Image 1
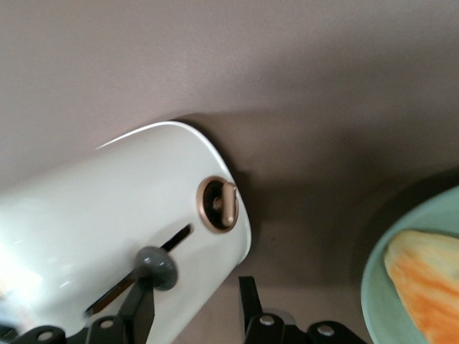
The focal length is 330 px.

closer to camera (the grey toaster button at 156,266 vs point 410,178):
The grey toaster button at 156,266.
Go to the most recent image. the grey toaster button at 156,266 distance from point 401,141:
150 millimeters.
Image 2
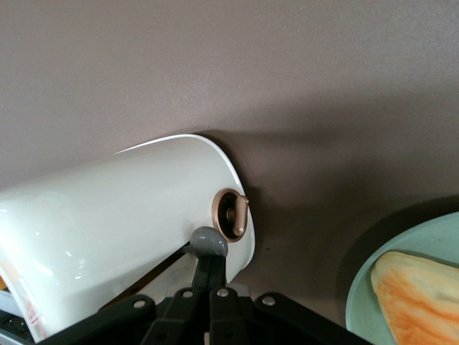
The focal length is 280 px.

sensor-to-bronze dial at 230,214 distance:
200 millimeters.
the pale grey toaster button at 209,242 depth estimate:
162 millimeters.
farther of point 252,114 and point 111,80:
Point 111,80.
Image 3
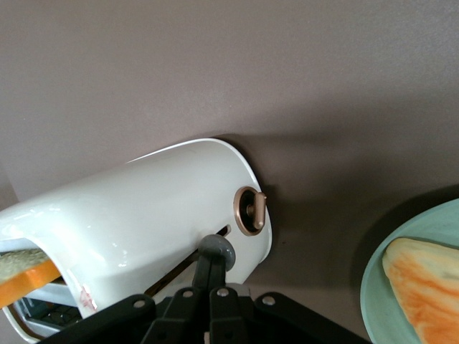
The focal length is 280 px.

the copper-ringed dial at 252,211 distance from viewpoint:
217 millimeters.
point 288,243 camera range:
262 millimeters.
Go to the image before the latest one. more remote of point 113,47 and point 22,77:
Point 22,77.
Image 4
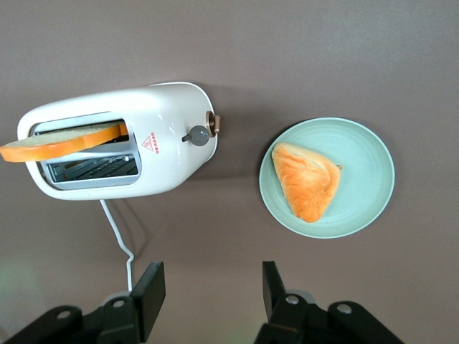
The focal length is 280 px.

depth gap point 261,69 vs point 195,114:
57 millimeters.
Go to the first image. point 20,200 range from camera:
151 millimeters.
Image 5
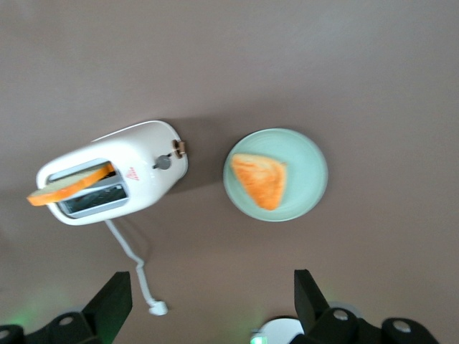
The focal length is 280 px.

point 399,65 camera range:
466 millimeters.
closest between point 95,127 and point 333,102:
Point 333,102.
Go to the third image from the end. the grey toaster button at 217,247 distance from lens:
157 millimeters.
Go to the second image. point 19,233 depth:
121 millimeters.
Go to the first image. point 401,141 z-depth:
186 millimeters.
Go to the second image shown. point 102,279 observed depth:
123 millimeters.
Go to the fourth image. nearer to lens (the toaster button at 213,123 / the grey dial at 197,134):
The grey dial.
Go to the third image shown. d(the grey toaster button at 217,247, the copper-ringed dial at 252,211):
66 millimeters.
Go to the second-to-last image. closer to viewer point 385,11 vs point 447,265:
Point 385,11.
